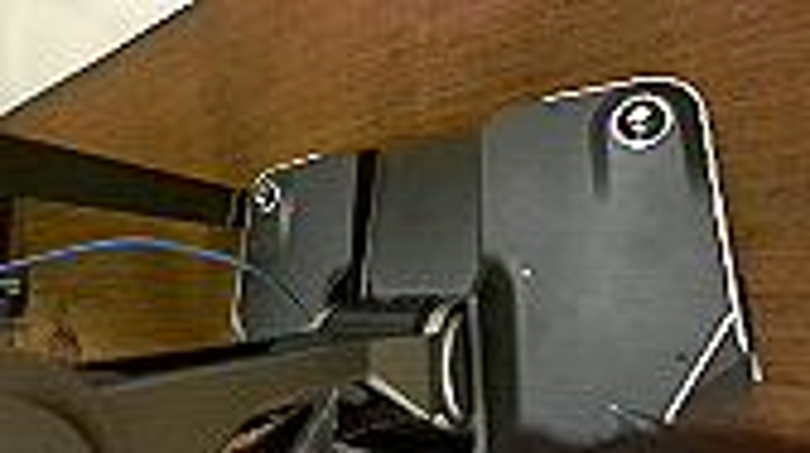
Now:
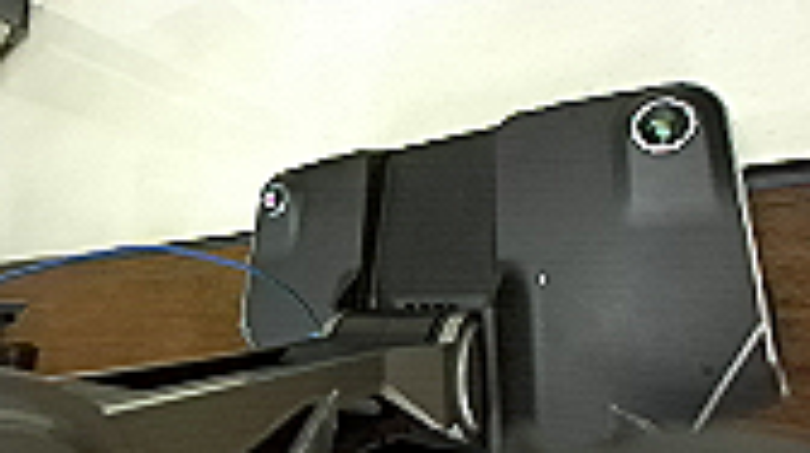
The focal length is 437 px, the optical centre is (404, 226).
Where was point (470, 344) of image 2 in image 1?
[455, 335]
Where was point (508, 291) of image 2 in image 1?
[493, 284]
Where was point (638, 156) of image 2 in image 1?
[618, 151]
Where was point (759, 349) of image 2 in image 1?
[730, 335]
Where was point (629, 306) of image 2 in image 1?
[608, 296]
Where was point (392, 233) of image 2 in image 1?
[382, 229]
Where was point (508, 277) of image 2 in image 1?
[493, 270]
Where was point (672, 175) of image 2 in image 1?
[650, 170]
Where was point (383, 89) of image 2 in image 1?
hidden
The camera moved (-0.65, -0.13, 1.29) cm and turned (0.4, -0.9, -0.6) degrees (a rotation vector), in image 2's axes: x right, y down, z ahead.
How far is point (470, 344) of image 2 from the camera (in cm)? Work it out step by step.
Match in image 1: (455, 335)
Lens distortion: small
With the camera's turn undone = (455, 335) rotated by (-0.4, 0.9, 0.6) degrees = (461, 339)
Parallax in x = 461 - 470 = -9 px, too small to triangulate
Depth ~ 41.5 cm
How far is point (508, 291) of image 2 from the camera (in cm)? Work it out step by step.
Match in image 1: (493, 284)
Lens distortion: small
With the camera's turn undone = (493, 284) rotated by (-0.4, 0.9, 0.6) degrees = (500, 288)
Parallax in x = 500 - 508 = -8 px, too small to triangulate
Depth ~ 46.9 cm
